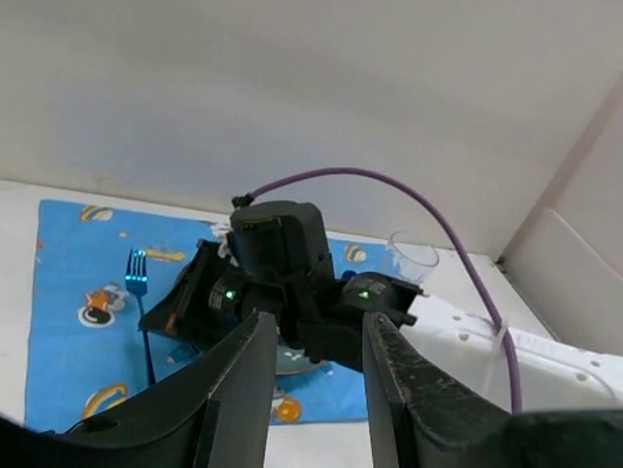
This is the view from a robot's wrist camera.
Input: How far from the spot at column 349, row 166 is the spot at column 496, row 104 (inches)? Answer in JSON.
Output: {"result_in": 10.7}
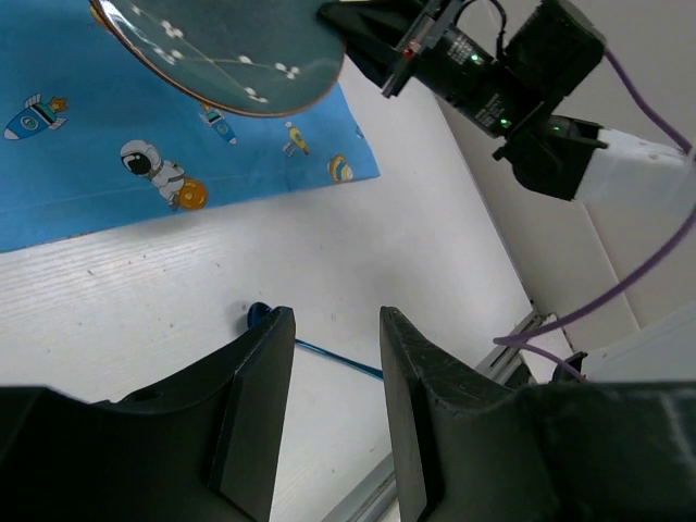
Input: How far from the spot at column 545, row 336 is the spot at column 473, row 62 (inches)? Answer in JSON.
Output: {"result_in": 22.9}
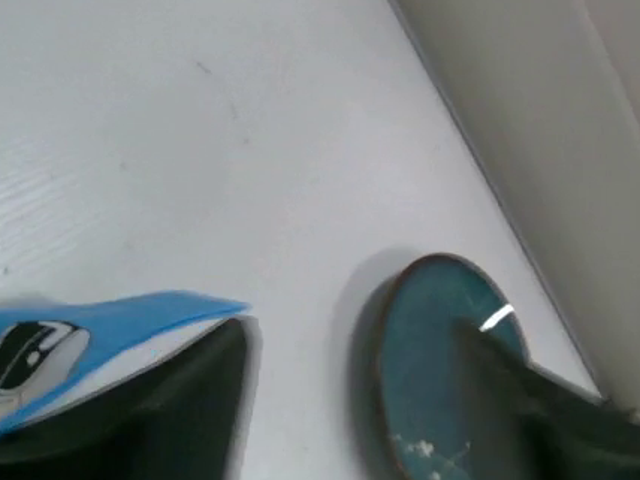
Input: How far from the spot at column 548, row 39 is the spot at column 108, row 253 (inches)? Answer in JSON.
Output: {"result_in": 19.0}
